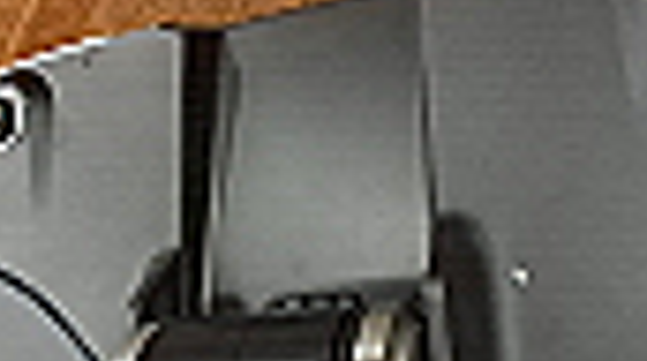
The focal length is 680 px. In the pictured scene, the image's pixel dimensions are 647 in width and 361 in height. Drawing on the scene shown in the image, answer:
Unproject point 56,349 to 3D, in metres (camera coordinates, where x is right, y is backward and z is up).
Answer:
(-0.205, -0.541, -0.132)

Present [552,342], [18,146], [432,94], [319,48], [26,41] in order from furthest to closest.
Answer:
[26,41] > [18,146] > [319,48] > [432,94] > [552,342]

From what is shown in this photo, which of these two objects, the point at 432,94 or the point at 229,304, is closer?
the point at 432,94

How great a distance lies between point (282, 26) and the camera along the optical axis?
526mm

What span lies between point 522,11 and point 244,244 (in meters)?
0.262

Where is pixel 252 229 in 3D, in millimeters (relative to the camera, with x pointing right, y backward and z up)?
(-53, -521, -37)

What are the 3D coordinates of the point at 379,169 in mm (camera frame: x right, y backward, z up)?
(39, -465, 8)

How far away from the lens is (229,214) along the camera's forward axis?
53.6cm

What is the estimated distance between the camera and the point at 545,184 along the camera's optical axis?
392mm

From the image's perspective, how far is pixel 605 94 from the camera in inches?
15.37

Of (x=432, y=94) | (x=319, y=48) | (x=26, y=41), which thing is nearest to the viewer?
(x=432, y=94)

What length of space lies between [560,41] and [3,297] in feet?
1.527

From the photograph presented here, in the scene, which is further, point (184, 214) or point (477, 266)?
point (184, 214)

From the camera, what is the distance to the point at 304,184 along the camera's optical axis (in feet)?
1.652

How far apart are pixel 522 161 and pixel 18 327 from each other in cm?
41.3

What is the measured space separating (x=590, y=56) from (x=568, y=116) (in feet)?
0.127

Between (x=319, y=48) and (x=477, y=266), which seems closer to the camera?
(x=477, y=266)

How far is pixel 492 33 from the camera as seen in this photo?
42.2 cm

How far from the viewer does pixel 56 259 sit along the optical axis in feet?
1.810

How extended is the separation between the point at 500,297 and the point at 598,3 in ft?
0.609

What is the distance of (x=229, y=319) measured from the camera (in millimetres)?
376

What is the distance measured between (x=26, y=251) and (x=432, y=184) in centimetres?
34.0

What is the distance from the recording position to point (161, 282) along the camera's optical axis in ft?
1.650
